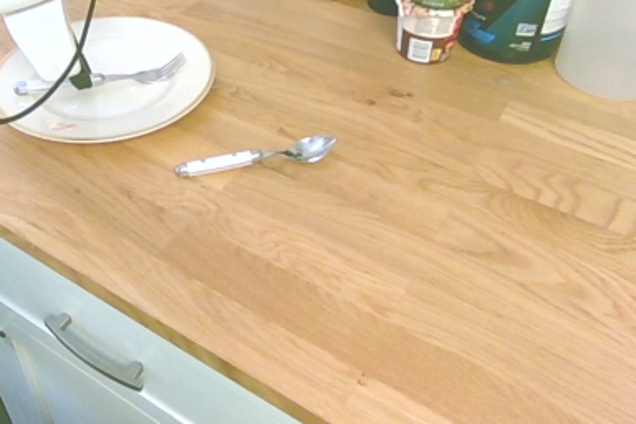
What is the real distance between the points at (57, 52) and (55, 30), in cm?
2.1
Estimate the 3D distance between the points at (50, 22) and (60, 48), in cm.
2.6
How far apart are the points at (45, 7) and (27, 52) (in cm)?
4.3
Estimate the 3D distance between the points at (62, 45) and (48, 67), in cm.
2.5
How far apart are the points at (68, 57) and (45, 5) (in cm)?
5.0
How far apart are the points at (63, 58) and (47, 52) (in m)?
0.016
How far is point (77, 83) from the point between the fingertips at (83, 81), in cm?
1.5
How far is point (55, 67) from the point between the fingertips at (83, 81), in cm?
15.1
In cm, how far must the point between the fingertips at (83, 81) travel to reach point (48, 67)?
15.2
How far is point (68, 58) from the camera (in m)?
0.588
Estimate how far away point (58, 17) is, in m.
0.564
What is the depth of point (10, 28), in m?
0.560
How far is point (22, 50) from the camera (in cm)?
57.0
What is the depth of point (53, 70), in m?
0.591
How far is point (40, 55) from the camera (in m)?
0.577
